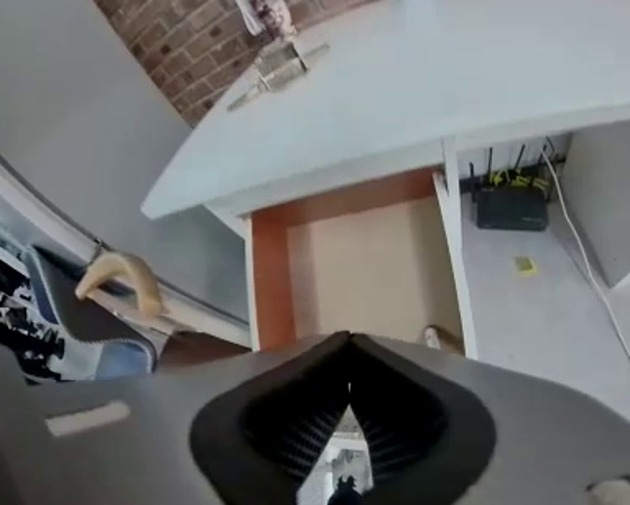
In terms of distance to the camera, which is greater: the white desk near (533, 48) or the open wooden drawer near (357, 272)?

The open wooden drawer, it's more distant.

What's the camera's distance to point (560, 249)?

Estimated at 57.2 centimeters.

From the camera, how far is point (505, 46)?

12.3 centimeters, roughly.

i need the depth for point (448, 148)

The camera is 19.4 centimeters from point (448, 148).

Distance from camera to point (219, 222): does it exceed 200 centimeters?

no

